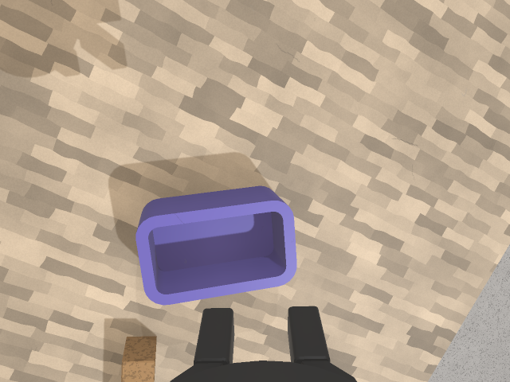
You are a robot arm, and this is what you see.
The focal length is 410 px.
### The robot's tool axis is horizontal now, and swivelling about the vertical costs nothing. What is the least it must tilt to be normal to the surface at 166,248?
about 90 deg

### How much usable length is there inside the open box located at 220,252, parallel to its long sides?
about 3.1 in

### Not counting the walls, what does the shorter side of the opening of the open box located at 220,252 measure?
about 1.7 in

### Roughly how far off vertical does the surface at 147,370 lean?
about 90 deg

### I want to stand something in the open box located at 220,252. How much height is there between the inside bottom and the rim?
about 1.3 in

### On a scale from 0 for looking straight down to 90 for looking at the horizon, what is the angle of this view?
about 17 deg

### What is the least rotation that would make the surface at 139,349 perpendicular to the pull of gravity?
about 90 deg

